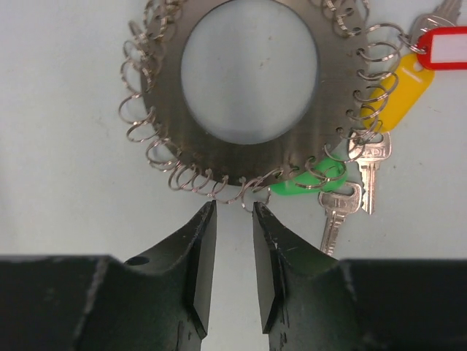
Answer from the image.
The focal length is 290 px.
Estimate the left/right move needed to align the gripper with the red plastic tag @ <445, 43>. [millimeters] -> Should be 115 millimeters right.
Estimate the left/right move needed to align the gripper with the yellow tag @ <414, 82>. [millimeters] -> Should be 101 millimeters right.
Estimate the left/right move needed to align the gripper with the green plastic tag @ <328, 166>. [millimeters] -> Should be 57 millimeters right.
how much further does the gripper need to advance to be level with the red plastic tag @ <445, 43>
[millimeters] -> 72 millimeters in the pointing direction.
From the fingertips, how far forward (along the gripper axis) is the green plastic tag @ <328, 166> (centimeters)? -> That'd be 3.4 centimeters.
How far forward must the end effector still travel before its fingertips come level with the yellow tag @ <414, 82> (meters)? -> 0.060 meters from the fingertips.
